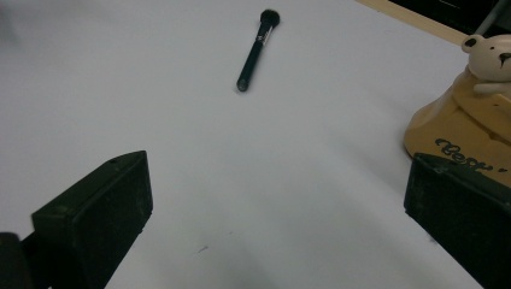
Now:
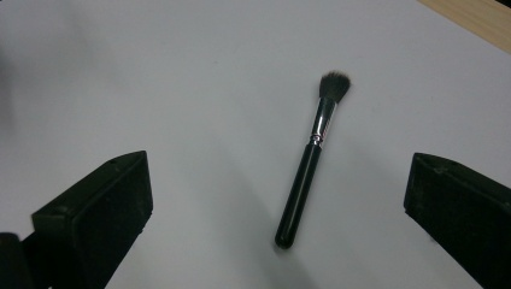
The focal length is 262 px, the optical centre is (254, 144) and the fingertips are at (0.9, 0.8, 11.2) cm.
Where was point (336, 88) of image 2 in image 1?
[272, 17]
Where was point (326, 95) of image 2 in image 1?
[265, 19]
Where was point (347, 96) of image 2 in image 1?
[279, 25]
